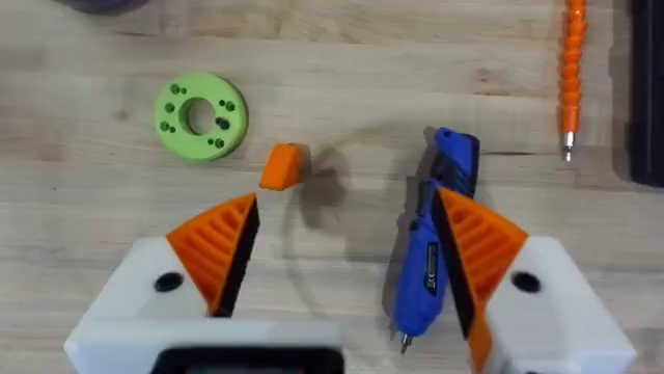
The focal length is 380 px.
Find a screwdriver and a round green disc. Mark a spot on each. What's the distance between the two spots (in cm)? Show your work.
Screwdriver: pixel (452, 175), depth: about 35.8 cm
Round green disc: pixel (194, 86), depth: about 37.5 cm
Gap in the image plane: about 26.5 cm
Depth gap = 37.5 - 35.8 = 1.7 cm
Total distance = sqrt(gap in the image plane^2 + depth gap^2) = sqrt(26.5^2 + 1.7^2) = 26.6 cm
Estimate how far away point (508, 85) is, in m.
0.388
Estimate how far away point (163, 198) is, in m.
0.403
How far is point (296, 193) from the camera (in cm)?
39.9
